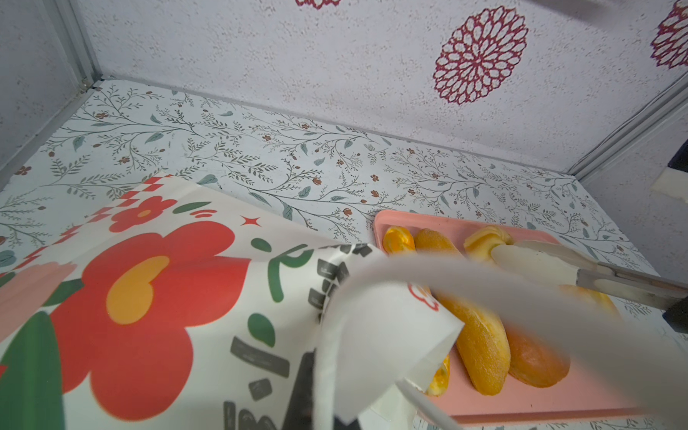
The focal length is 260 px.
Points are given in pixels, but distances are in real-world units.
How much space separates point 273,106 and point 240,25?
0.147 m

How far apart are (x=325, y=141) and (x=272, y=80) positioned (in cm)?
16.6

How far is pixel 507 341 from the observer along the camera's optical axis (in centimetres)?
31.7

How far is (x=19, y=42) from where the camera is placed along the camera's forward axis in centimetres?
33.6

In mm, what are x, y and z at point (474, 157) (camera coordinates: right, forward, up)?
(309, 659, 130)

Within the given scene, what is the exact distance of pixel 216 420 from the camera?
9.8 cm

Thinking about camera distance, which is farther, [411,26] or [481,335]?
[411,26]

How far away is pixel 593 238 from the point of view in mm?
598

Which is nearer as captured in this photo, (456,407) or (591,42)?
(456,407)

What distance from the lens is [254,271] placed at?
131 millimetres

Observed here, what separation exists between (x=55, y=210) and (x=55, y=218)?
12 millimetres

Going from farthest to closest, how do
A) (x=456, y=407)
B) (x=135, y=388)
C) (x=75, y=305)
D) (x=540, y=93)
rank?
(x=540, y=93) > (x=456, y=407) > (x=75, y=305) > (x=135, y=388)

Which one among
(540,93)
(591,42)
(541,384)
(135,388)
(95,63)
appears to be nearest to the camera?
(135,388)

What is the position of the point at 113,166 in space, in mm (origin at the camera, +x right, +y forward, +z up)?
(-324, 335, 64)

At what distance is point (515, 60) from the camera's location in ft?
1.844

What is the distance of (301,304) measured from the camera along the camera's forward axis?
0.123m

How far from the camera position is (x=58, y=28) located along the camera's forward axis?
387mm

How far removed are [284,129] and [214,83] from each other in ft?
0.588

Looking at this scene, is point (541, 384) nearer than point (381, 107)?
Yes

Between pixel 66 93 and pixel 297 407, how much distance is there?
26.10 inches

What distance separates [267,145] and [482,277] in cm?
44.7

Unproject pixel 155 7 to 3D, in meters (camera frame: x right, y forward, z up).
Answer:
(-0.322, 0.415, 0.331)

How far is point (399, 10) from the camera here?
471mm
